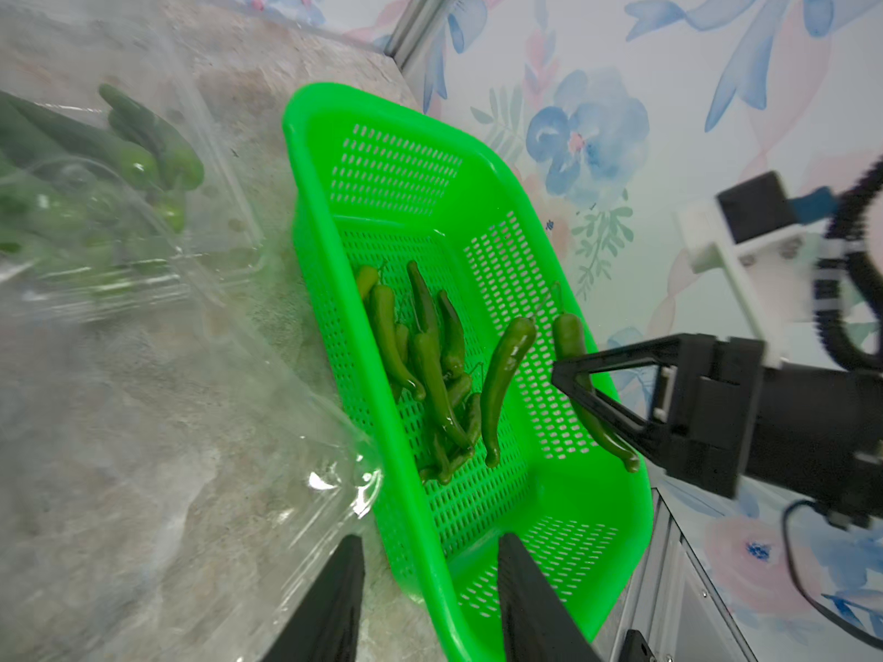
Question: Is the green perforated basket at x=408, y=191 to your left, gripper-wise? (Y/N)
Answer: Y

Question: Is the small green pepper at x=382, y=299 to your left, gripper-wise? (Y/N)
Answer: Y

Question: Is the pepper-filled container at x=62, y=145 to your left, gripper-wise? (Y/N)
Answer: Y

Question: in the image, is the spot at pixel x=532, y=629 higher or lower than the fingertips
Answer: lower

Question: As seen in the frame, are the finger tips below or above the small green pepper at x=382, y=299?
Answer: below

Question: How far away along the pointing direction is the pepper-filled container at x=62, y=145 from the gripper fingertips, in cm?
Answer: 15 cm

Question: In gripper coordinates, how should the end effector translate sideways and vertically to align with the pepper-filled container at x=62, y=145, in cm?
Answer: 19 cm to the left; 8 cm up

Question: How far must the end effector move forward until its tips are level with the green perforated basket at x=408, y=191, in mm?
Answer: 329 mm

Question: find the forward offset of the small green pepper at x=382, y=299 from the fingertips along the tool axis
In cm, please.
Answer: 22 cm

